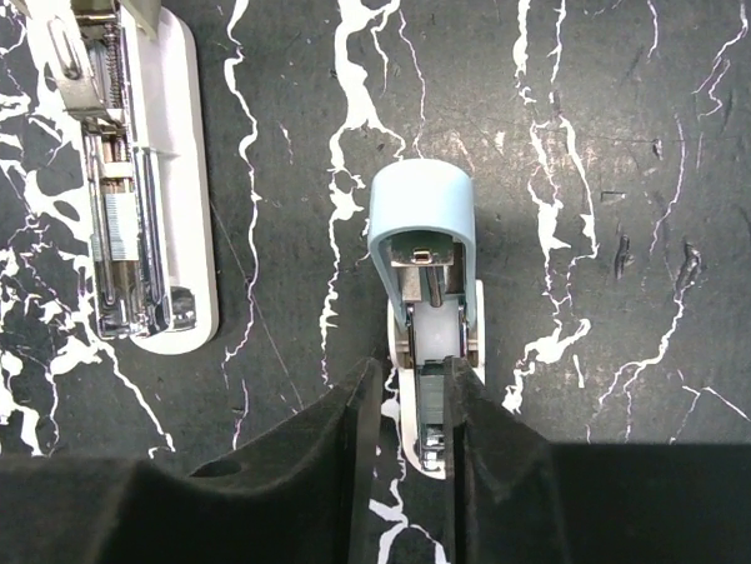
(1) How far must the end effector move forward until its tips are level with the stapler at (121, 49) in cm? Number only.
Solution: 6.1
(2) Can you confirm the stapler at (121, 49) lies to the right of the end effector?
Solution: Nope.
